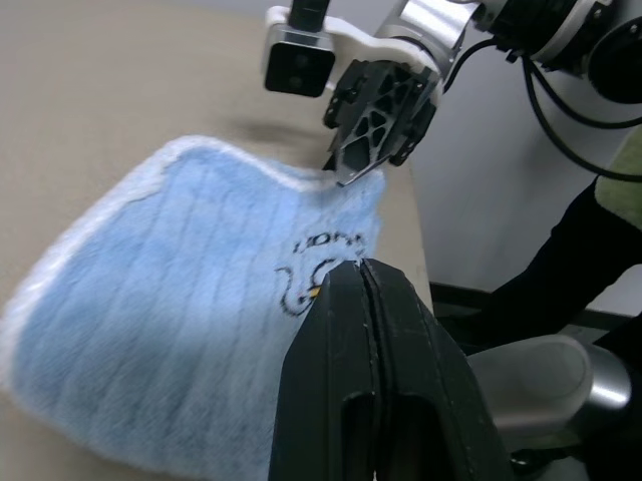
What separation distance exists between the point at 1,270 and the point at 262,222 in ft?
0.426

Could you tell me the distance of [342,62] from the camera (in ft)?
0.814

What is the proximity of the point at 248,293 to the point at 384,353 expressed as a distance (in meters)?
0.111

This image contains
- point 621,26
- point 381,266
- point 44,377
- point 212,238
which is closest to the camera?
point 381,266

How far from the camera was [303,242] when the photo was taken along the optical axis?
19.9 cm

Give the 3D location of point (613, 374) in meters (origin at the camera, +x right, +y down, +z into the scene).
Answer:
(0.242, 0.110, 0.323)

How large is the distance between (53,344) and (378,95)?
187mm

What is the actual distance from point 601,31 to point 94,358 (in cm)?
34.6

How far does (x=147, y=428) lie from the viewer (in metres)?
0.123

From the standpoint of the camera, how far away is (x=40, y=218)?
0.742ft

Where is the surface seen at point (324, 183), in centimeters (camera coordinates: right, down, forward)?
(0.2, -3.5, 23.7)

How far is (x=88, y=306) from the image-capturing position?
5.39 inches

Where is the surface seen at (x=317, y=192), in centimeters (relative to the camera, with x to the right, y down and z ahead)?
(-0.2, -2.9, 23.1)

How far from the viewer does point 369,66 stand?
0.228 metres

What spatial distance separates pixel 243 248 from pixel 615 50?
0.275 meters

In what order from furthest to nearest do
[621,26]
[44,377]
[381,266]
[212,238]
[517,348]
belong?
[517,348] → [621,26] → [212,238] → [44,377] → [381,266]

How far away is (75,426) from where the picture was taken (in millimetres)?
121

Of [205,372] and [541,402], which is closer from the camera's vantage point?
[205,372]

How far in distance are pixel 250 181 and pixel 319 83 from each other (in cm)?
8.6

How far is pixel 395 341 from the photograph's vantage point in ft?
0.214

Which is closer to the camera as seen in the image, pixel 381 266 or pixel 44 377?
pixel 381 266

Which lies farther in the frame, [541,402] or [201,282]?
[541,402]

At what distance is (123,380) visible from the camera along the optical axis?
12.7cm
